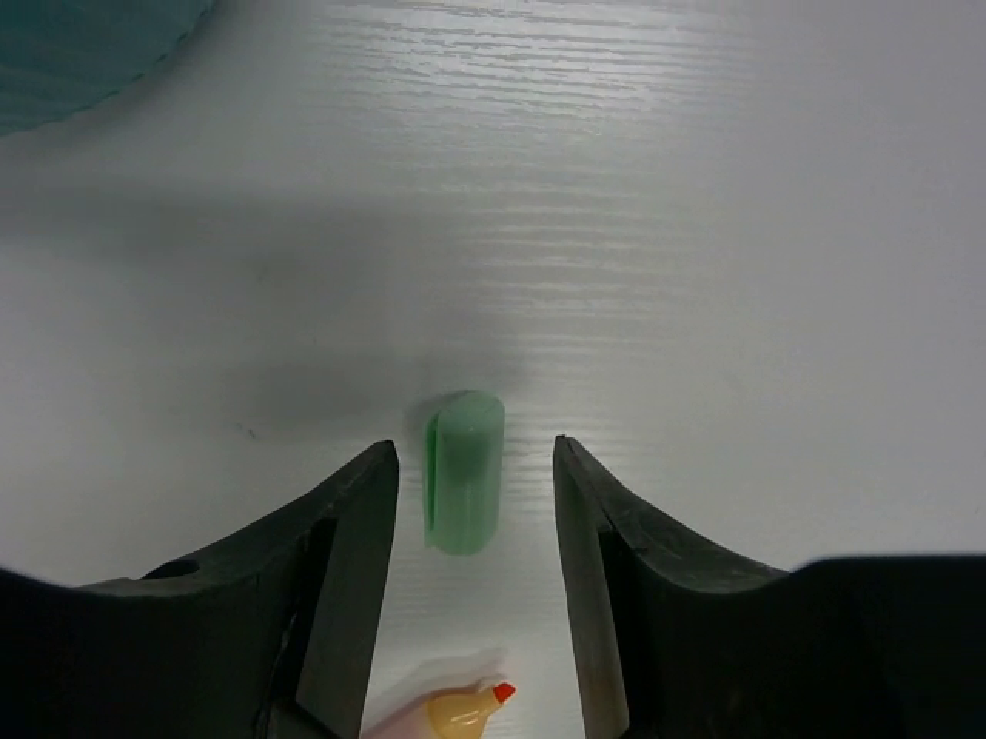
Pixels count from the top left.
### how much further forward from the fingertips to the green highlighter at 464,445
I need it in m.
0.007 meters.

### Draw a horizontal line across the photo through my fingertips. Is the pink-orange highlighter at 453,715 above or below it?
Below.

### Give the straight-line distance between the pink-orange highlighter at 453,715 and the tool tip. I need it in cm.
10.3 centimeters.

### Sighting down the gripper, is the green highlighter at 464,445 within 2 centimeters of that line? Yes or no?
Yes.

